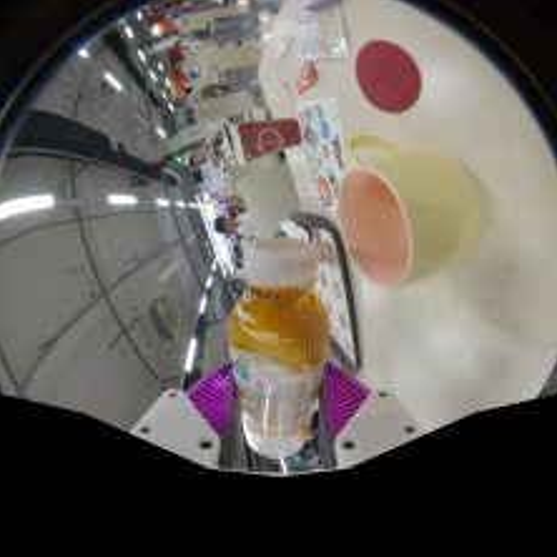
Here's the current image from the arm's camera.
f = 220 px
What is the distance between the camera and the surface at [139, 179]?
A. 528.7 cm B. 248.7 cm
A
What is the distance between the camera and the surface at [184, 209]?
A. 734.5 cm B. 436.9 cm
A
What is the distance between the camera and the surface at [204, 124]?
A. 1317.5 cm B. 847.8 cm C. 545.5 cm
C
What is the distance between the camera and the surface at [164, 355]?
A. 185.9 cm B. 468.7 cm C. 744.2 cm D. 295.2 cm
B
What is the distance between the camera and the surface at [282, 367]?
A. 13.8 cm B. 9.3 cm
B
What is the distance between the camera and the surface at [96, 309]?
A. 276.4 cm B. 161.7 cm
A
